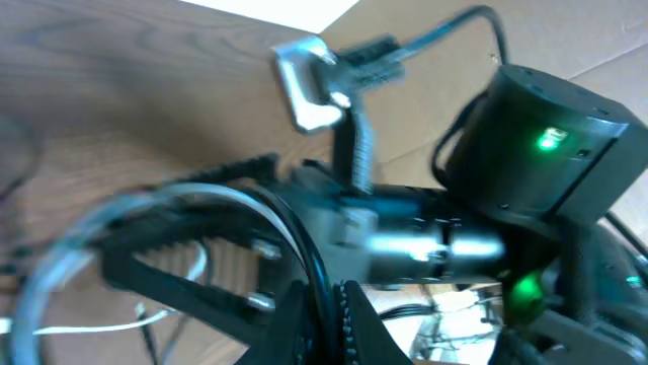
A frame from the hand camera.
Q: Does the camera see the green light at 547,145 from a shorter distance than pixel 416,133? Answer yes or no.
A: Yes
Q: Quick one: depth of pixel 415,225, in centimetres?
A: Looks like 16.3 cm.
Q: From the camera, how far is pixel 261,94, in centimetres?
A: The depth is 64.0 cm.
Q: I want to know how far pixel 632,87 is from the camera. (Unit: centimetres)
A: The camera is 63.5 cm from pixel 632,87.
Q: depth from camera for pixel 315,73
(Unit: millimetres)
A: Depth: 142 mm.
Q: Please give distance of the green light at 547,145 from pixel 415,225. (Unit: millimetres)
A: Best guess: 66 mm.
